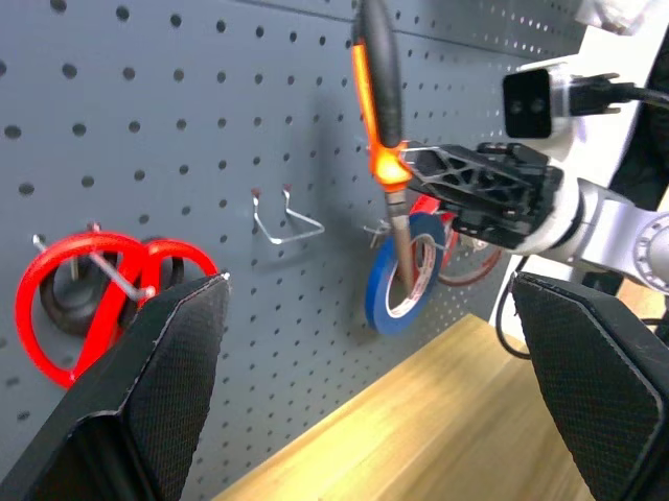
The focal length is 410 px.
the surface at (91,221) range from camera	0.21 m
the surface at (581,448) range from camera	0.07 m
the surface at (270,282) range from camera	0.33 m
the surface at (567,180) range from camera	0.25 m
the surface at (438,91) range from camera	0.39 m
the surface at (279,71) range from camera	0.26 m
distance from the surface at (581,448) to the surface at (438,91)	0.37 m
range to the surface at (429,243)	0.38 m
